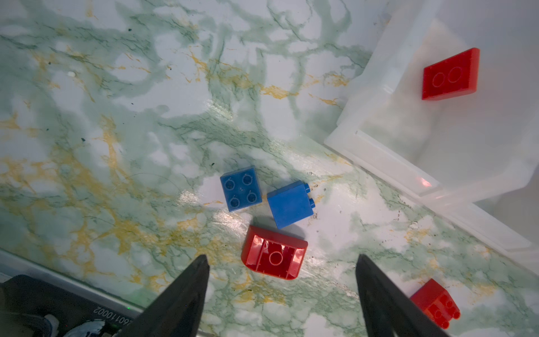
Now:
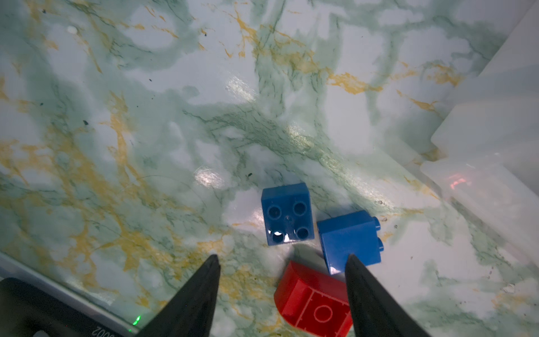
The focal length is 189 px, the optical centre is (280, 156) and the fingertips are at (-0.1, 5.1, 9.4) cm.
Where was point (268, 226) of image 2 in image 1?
[226, 196]
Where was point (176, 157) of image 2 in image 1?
[156, 158]
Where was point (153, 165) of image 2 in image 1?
[138, 165]
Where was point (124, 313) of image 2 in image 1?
[120, 292]
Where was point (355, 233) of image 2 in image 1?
[292, 195]
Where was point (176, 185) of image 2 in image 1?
[157, 179]
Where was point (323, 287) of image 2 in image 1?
[274, 238]
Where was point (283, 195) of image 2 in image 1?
[235, 173]
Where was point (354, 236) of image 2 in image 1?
[291, 197]
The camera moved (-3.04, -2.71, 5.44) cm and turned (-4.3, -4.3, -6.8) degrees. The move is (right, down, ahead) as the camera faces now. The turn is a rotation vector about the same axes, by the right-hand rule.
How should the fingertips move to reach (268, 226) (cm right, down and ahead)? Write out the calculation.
In image 1: (226, 196)
Lens distortion: small
With the camera's turn undone = (226, 196) rotated by (4.3, 4.3, 6.8) degrees = (238, 175)
Parallax in y = 175 - 226 = -51 px
Pixels from centre = 175 - 156 = 19 px
Depth = (focal length · move down - pixels from centre · move ahead) / parallax = (189 · (-2.71) - 19 · 5.44) / (-51) = (-512.19 - 103.36) / (-51) = -615.55 / (-51) = 12.1 cm
Right of the camera ≈ -0.8 cm
Down from the camera ≈ 4.2 cm
From the fingertips = (right, down, depth) - fingertips = (-0.8, 4.2, 12.1) - (-0.1, 5.1, 9.4) = (-0.7, -0.9, 2.7) cm
Would the fingertips close on that exact spot? no
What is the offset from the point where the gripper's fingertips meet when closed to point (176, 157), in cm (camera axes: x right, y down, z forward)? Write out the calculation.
In image 1: (156, 158)
Lens distortion: small
With the camera's turn undone = (156, 158) rotated by (4.3, 4.3, 6.8) degrees = (176, 131)
Parallax in y = 131 - 157 = -26 px
Pixels from centre = 131 - 156 = -25 px
Depth = (focal length · move down - pixels from centre · move ahead) / parallax = (189 · (-2.71) - (-25) · 5.44) / (-26) = (-512.19 - (-136)) / (-26) = -376.19 / (-26) = 14.5 cm
Right of the camera = (x - centre x) · depth / focal length = (176 - 280) · 14.5 / 189 = -8.0 cm
Down from the camera = (y - centre y) · depth / focal length = (157 - 156) · 14.5 / 189 = 0.1 cm
From the fingertips = (right, down, depth) - fingertips = (-8.0, 0.1, 14.5) - (-0.1, 5.1, 9.4) = (-7.9, -5.0, 5.1) cm
Would the fingertips close on that exact spot? no
